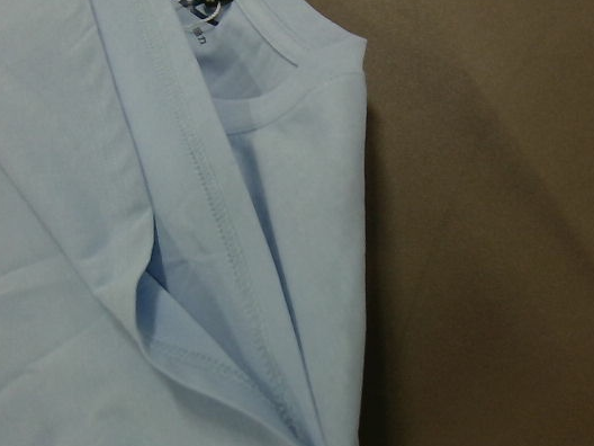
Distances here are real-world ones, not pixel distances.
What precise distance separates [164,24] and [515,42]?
0.171 m

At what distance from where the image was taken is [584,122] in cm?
21.2

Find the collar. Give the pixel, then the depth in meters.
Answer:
(275, 26), 0.255 meters

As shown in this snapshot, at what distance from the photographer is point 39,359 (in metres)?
0.257

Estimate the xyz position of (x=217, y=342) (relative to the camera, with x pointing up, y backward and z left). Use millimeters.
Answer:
(-50, -216, 33)

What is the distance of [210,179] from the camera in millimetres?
234

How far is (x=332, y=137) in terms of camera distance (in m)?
0.224

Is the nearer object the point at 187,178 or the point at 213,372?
the point at 213,372

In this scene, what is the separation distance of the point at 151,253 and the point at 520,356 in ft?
0.546

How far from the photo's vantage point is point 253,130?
24.9 cm

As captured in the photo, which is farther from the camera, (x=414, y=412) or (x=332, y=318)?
(x=414, y=412)

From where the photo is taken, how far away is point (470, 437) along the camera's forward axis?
0.203 meters

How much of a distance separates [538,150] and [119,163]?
0.196 metres

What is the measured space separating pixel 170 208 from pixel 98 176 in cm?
4.9

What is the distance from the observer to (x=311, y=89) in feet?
0.788

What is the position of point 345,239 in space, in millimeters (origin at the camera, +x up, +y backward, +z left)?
(-6, -201, -19)

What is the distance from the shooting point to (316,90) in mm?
238

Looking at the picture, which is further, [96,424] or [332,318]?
[96,424]
